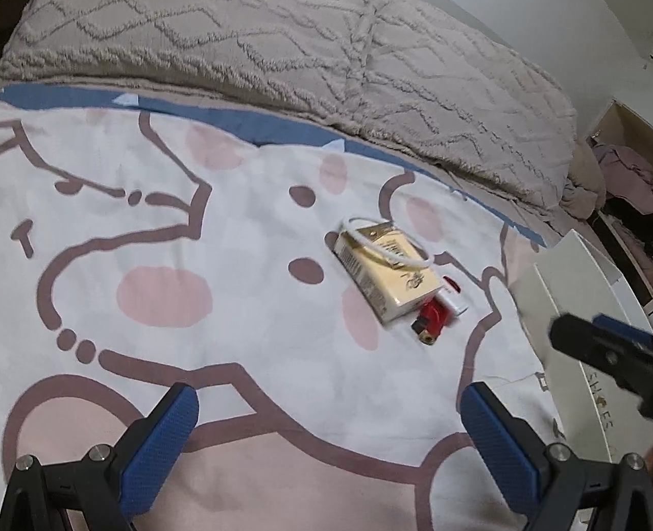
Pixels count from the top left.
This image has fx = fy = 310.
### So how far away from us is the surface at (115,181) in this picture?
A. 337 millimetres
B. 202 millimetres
B. 202 millimetres

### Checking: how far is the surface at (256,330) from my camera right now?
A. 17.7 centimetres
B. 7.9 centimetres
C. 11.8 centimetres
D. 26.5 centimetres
A. 17.7 centimetres

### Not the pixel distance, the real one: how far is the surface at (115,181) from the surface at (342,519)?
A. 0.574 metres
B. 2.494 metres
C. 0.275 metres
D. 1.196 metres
C. 0.275 metres

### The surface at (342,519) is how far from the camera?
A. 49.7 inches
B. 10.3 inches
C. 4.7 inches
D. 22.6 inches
C. 4.7 inches

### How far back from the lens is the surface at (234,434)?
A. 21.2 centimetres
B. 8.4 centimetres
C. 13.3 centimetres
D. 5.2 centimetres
C. 13.3 centimetres

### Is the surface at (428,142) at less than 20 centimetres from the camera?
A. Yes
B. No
B. No

